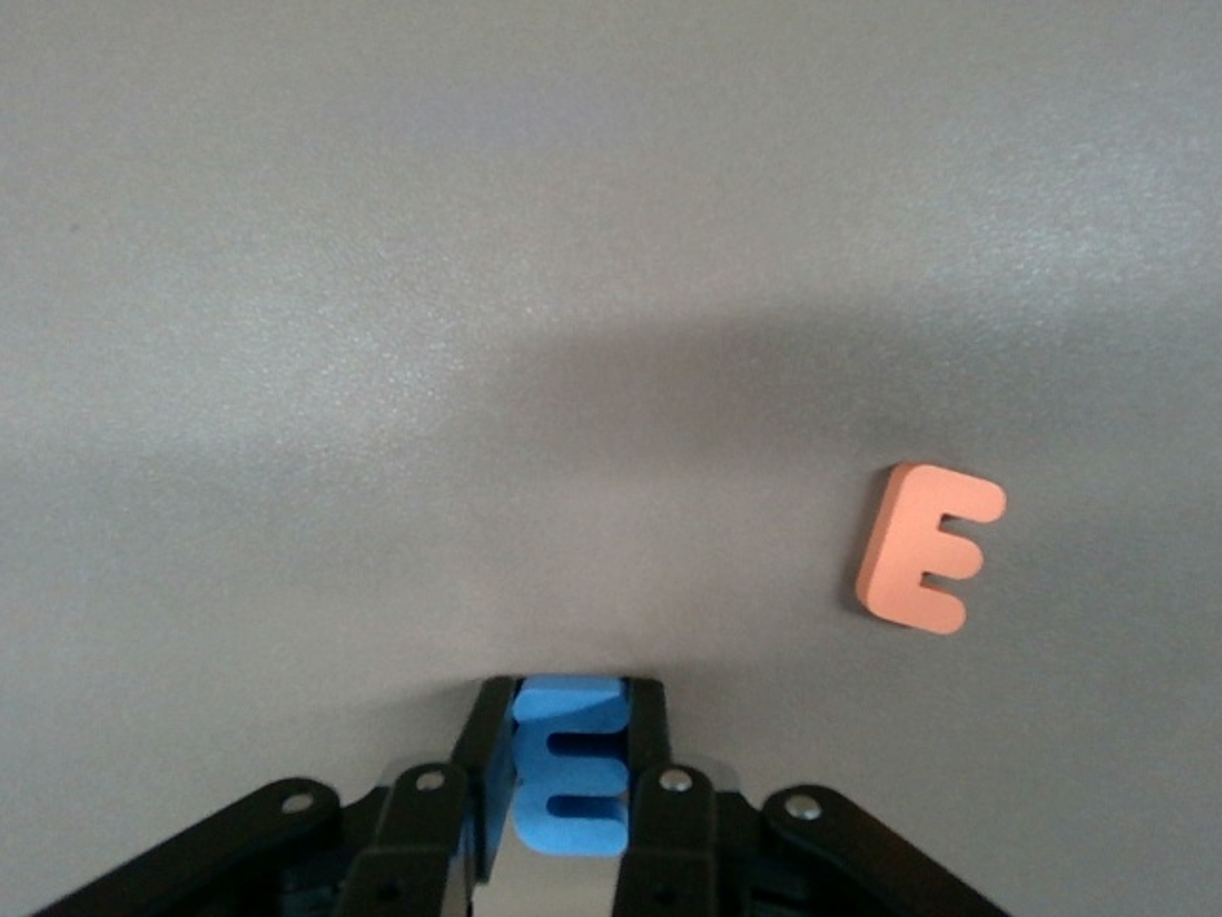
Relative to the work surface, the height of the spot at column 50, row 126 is 0 centimeters.
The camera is 15 centimeters above the work surface.
